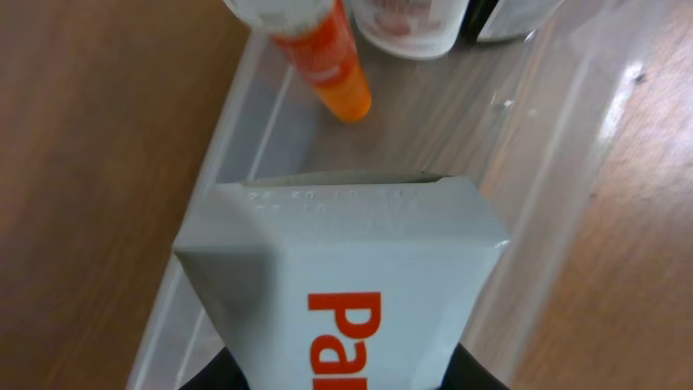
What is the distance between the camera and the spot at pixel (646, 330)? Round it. Roughly 21cm.
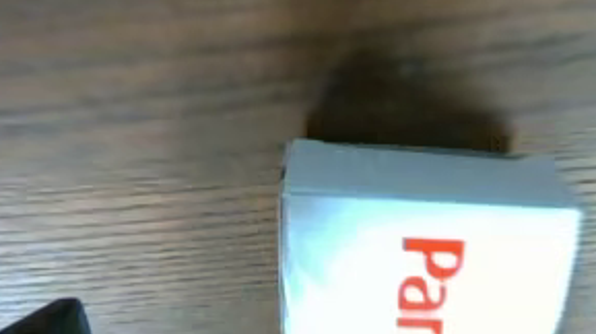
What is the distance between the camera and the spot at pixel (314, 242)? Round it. Roughly 11cm.
